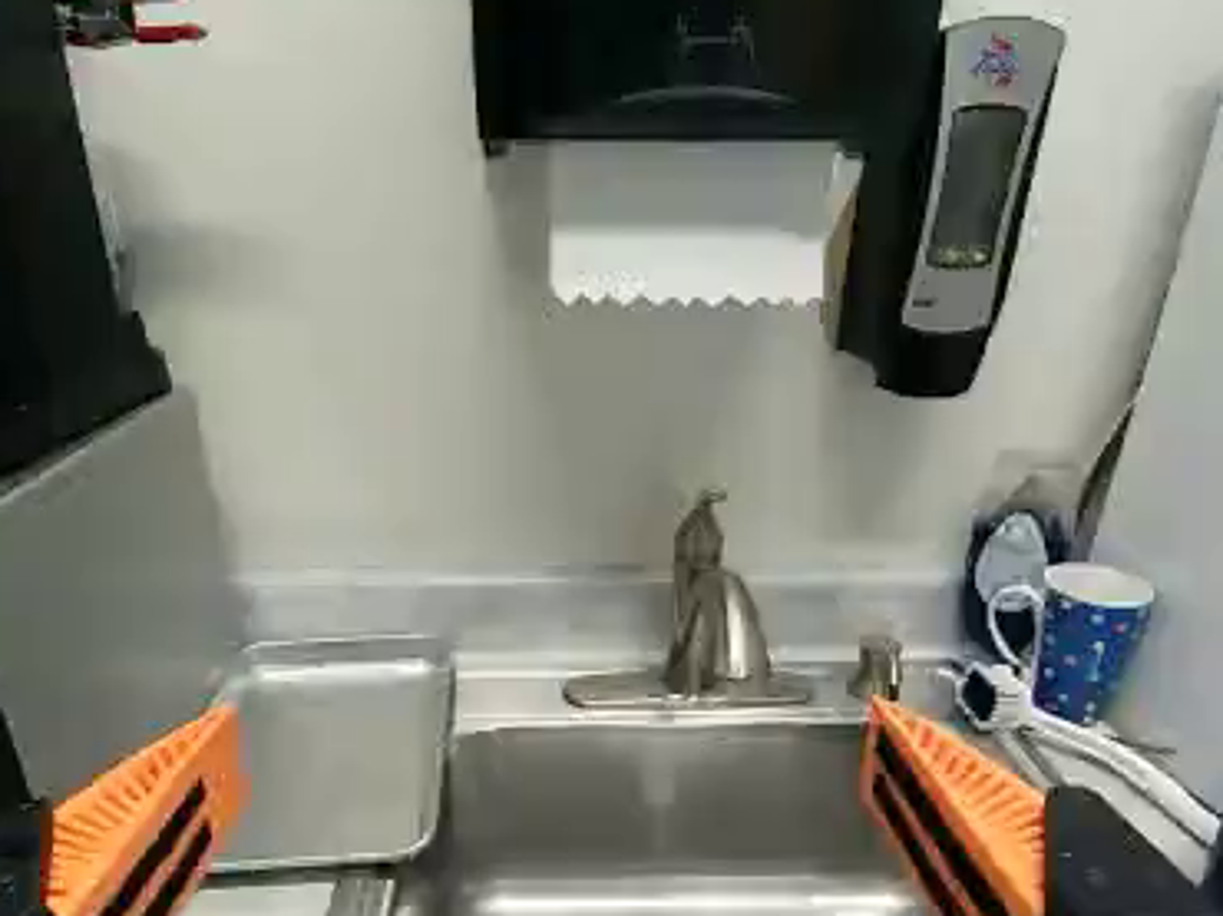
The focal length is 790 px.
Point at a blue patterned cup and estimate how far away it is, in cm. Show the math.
Pixel: (1092, 606)
Edges: (1031, 688), (1092, 567)
Size in pixels = √((1092 − 1031)² + (688 − 567)²) = 136 px
Physical size ≈ 12.8 cm
Distance from the camera = focal length × physical size ÷ size in pixels = 790 × 12.8 ÷ 136 = 74.4 cm
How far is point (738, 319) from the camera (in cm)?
77.5
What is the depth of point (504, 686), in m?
0.83
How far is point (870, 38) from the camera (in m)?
0.48
